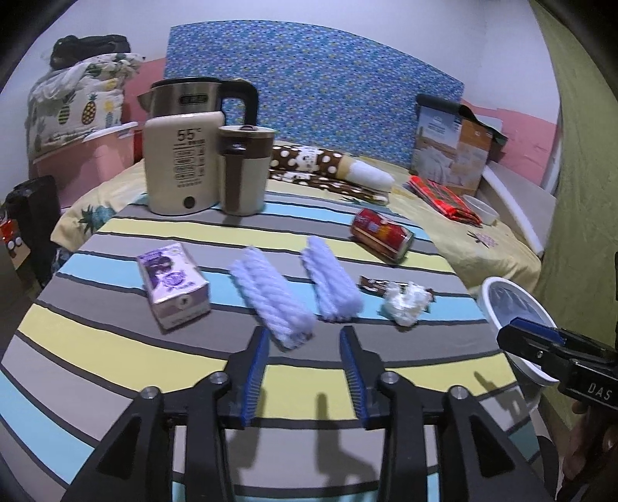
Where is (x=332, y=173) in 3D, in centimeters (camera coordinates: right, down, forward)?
(8.5, -31.7, 73.1)

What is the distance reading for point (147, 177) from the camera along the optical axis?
292mm

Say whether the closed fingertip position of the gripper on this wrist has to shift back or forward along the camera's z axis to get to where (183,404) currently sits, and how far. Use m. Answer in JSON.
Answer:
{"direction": "back", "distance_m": 0.066}

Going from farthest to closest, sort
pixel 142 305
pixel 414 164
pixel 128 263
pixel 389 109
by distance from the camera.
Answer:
1. pixel 414 164
2. pixel 389 109
3. pixel 128 263
4. pixel 142 305

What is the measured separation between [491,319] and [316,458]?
292mm

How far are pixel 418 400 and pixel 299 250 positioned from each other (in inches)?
9.99

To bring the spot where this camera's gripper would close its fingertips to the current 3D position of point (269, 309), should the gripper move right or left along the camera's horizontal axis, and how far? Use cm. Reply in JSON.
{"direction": "left", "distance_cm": 3.0}

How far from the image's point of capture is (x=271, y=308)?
0.19m

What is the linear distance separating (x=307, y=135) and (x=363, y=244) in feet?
3.90

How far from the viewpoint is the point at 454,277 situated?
1.065ft

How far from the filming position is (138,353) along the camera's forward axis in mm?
149

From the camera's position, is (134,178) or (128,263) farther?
(134,178)

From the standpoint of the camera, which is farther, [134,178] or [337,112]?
[337,112]

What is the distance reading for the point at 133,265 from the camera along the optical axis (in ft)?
0.73

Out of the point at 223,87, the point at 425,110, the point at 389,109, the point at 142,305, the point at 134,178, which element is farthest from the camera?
the point at 389,109

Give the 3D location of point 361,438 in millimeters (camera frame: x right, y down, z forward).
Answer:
(39, 118, 133)

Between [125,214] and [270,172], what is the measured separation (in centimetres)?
51.5

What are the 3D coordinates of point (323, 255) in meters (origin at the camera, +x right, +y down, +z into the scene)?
(0.018, -0.017, 0.260)

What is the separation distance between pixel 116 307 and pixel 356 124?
1484 millimetres

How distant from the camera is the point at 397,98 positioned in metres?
1.11

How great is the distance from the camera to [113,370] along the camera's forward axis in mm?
129

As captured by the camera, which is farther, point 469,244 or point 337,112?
point 337,112

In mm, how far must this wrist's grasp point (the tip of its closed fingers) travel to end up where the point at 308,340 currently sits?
72

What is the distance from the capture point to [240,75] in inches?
38.23

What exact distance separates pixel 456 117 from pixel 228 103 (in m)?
1.25

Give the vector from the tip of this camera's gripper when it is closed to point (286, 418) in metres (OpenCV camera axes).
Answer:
(-0.014, 0.066, 0.009)

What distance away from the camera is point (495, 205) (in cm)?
101.2
